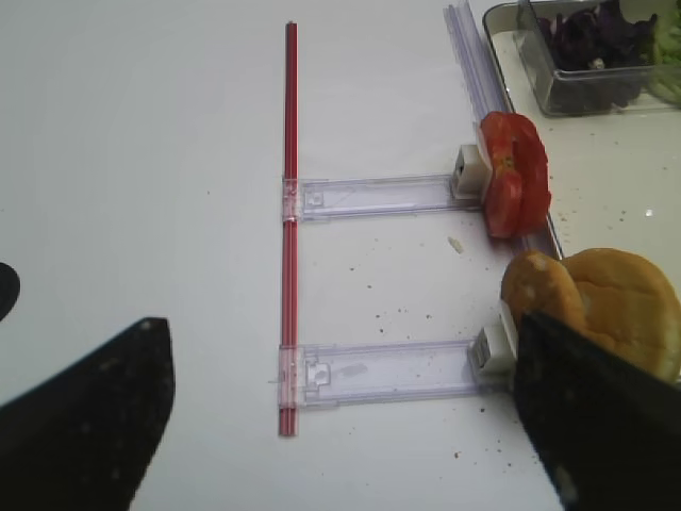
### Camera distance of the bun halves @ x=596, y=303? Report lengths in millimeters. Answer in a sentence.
The bun halves @ x=596, y=303 sits 282 mm from the camera.

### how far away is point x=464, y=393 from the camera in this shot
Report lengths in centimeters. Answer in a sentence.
The distance from the camera to point x=464, y=393 is 32.4 cm.

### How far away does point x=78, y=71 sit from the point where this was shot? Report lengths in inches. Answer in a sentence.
The estimated depth of point x=78, y=71 from the camera is 19.9 in.

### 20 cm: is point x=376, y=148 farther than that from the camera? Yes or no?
Yes

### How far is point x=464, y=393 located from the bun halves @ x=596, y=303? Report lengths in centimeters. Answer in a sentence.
The distance of point x=464, y=393 from the bun halves @ x=596, y=303 is about 9.6 cm.

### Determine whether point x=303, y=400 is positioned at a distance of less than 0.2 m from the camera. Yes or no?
No

